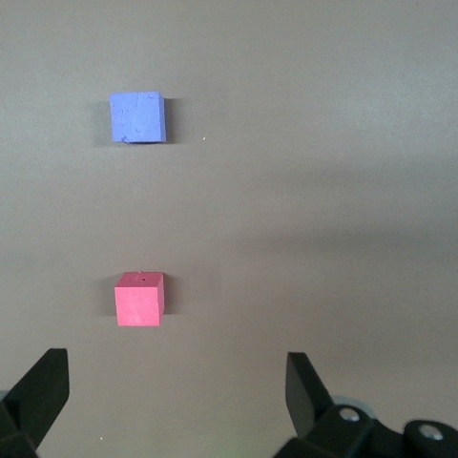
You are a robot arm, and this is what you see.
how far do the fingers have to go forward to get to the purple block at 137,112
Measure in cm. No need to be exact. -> The forward distance from the fingertips along the gripper's pointing direction to the purple block at 137,112 is 31 cm.
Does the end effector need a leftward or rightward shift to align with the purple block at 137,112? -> Measured against the claw, the purple block at 137,112 lies left.
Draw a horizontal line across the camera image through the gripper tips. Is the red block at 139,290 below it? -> No.
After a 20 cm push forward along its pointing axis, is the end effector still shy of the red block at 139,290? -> yes
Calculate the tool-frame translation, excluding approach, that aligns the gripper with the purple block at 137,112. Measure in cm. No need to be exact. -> The sideways and vertical offset from the gripper's axis to the purple block at 137,112 is 7 cm left and 18 cm up.
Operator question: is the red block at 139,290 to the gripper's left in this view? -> yes
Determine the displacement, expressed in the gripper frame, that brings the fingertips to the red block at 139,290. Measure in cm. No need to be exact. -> The TCP reaches the red block at 139,290 after a tool-frame translation of 7 cm left, 5 cm down and 34 cm forward.
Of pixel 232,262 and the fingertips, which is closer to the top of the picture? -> Pixel 232,262 is closer to the top edge than the fingertips.
